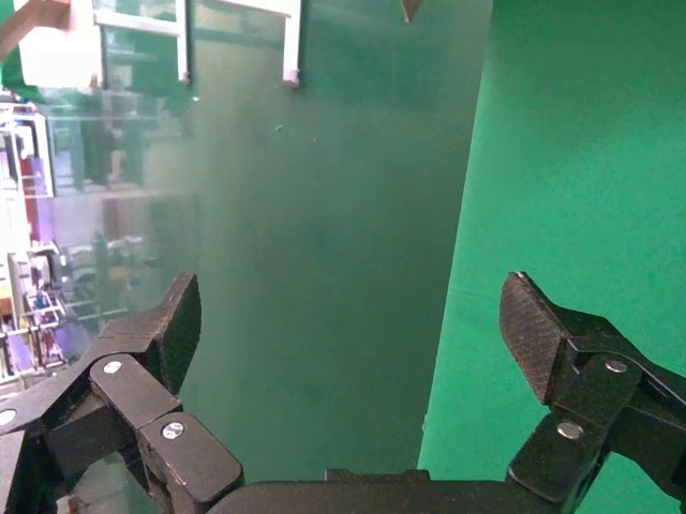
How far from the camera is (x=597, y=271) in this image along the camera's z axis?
0.933ft

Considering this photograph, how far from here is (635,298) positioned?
0.894ft

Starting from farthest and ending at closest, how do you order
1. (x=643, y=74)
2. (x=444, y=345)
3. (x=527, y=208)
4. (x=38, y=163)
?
(x=38, y=163), (x=444, y=345), (x=527, y=208), (x=643, y=74)

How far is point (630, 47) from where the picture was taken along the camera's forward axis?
0.828 feet

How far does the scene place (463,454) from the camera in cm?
38.5

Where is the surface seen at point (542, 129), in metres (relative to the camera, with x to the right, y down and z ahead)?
(0.123, -0.079, 0.293)

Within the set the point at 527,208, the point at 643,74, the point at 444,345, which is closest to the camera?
the point at 643,74

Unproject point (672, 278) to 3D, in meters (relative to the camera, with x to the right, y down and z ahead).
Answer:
(0.177, 0.012, 0.257)

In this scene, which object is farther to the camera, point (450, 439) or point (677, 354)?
point (450, 439)

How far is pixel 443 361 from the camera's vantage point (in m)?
0.382

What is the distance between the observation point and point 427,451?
0.413m

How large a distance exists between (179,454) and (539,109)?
287mm

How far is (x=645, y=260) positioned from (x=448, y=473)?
241 mm

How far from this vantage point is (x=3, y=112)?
2529 millimetres

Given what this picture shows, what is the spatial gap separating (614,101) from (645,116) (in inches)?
0.71

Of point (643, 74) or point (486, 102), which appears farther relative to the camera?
point (486, 102)

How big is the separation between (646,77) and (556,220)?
88 mm

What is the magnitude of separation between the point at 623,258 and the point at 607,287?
20mm

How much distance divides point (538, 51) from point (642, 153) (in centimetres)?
8.6

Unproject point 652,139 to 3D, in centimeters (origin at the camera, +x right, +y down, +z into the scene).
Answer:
(16.3, -6.2, 25.3)

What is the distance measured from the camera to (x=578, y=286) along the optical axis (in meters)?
0.294

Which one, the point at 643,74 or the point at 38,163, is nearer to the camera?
the point at 643,74

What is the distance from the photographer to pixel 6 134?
2.594 metres
